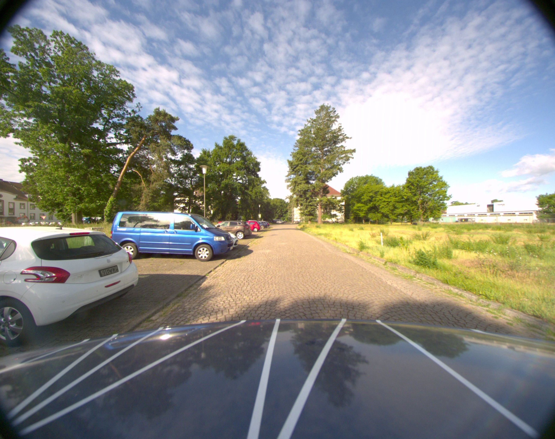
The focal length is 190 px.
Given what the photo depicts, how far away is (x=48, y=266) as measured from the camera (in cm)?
270

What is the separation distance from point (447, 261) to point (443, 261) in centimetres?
24

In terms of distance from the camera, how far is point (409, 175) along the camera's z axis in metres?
38.3

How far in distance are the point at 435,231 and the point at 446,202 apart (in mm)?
13424

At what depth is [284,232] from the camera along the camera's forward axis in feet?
83.3

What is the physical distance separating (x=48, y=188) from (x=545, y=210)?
14876 cm

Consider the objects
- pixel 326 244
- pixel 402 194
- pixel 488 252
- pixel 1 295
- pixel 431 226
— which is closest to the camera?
pixel 1 295

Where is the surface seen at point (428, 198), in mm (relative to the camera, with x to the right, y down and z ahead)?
(26163, -4056, 33985)

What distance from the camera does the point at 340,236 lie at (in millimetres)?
17515

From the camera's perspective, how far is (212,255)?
7693 mm

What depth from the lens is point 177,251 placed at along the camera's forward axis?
758 cm

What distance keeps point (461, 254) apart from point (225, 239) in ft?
32.5

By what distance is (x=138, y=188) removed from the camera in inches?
1232

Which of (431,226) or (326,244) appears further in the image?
(431,226)

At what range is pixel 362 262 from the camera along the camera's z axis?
26.0 ft

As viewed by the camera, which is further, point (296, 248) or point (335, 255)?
point (296, 248)

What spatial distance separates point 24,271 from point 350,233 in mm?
21582

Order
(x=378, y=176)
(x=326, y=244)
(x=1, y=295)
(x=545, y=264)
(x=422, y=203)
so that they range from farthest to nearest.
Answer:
(x=378, y=176)
(x=422, y=203)
(x=326, y=244)
(x=545, y=264)
(x=1, y=295)

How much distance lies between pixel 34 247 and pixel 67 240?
1.86ft

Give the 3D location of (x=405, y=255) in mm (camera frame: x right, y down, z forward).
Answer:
(4940, 1306, 7582)

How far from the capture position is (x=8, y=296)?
2.37 metres

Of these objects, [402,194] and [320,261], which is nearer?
[320,261]

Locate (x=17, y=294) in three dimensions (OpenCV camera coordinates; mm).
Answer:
(-3207, 893, 2395)
